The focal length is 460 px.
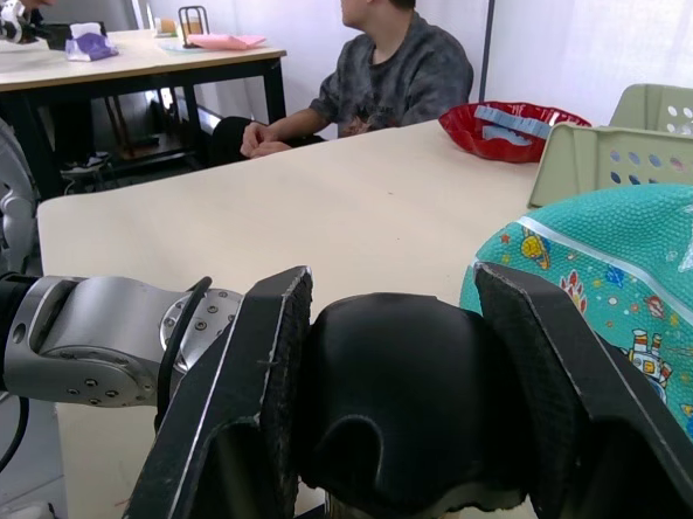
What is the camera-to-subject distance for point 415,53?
1.070 meters

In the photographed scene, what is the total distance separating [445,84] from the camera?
39.58 inches

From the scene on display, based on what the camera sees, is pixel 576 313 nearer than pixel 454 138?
Yes

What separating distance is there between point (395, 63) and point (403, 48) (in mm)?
39

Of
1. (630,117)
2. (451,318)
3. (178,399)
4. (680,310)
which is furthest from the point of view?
(630,117)

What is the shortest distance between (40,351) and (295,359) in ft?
0.681

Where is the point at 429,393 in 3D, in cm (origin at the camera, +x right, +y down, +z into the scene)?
(1.2, 2.0, 6.8)

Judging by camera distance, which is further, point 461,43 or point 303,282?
point 461,43

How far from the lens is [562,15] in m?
0.775

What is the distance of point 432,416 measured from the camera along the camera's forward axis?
0.216 feet

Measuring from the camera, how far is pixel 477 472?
62 millimetres

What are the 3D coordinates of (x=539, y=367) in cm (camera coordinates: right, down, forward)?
(2.8, 1.6, 6.6)

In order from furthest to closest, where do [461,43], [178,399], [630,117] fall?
[461,43] > [630,117] > [178,399]

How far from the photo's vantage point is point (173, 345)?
0.224 meters

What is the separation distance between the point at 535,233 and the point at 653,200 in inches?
2.20

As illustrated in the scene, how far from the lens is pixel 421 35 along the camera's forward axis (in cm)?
107.4

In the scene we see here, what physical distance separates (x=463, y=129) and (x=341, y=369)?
2.454 ft

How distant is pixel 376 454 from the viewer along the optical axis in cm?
6.4

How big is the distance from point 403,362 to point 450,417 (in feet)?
0.035

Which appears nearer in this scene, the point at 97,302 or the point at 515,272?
the point at 515,272

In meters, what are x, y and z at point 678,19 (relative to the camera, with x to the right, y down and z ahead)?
(0.475, -0.344, 0.638)

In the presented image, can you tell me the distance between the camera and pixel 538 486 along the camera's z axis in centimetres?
6.7

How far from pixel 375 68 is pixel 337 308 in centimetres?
119.7
